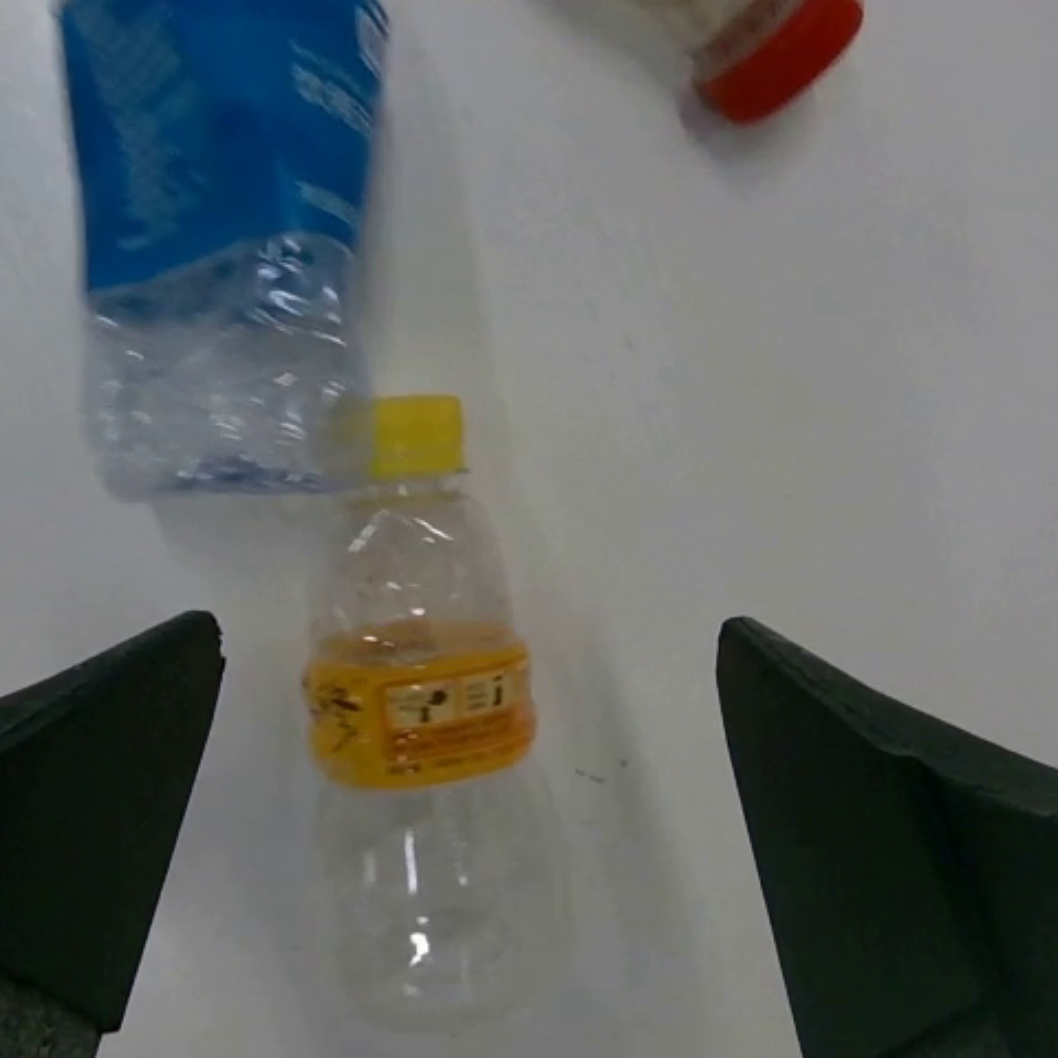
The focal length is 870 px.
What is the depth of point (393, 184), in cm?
22.2
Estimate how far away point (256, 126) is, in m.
0.155
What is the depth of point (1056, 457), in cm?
29.4
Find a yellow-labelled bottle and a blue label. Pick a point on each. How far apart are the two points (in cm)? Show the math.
Yellow-labelled bottle: pixel (437, 832), depth ≈ 25.6 cm
Blue label: pixel (221, 111), depth ≈ 15.6 cm
Gap in the image plane ≈ 17.0 cm
Depth gap = 25.6 − 15.6 = 10.0 cm
Straight-line distance = √(gap in the image plane² + depth gap²) = √(17.0² + 10.0²) = 19.7 cm
